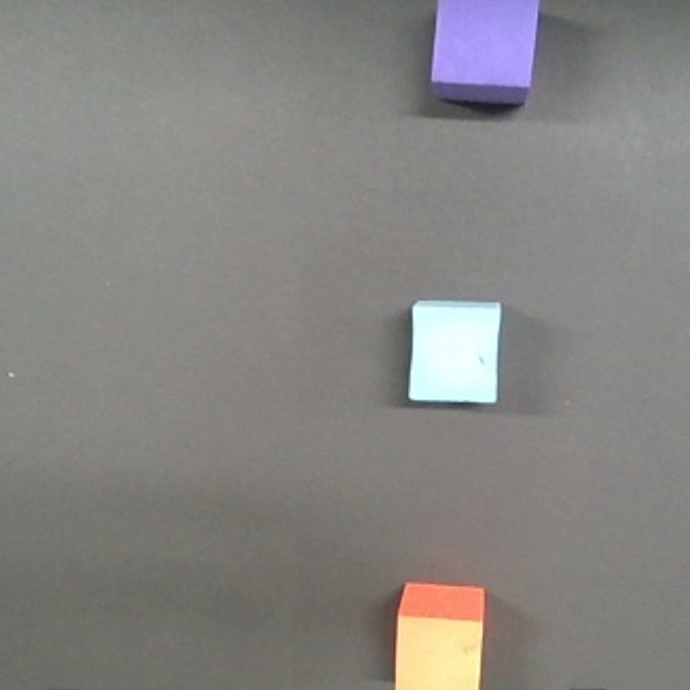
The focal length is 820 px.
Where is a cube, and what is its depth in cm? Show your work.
Position in the image: (456, 333)
Endpoints: (452, 401), (457, 301)
Apparent span = √((457 − 452)² + (401 − 301)²) = 100 px
Physical span ≈ 6.7 cm
Distance from the camera = focal length × physical span / apparent span = 820 × 6.7 / 100 = 54.9 cm
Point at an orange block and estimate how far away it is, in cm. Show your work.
Position in the image: (441, 616)
Endpoints: (396, 639), (481, 644)
Apparent span = √((481 − 396)² + (644 − 639)²) = 85 px
Physical span ≈ 6.0 cm
Distance from the camera = focal length × physical span / apparent span = 820 × 6.0 / 85 = 57.9 cm
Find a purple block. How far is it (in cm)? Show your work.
Position in the image: (483, 15)
Endpoints: (434, 36), (533, 44)
Apparent span = √((533 − 434)² + (44 − 36)²) = 99 px
Physical span ≈ 6.0 cm
Distance from the camera = focal length × physical span / apparent span = 820 × 6.0 / 99 = 49.7 cm
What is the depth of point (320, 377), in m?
0.61
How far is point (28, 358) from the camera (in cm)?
64.4
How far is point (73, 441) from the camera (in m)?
0.65
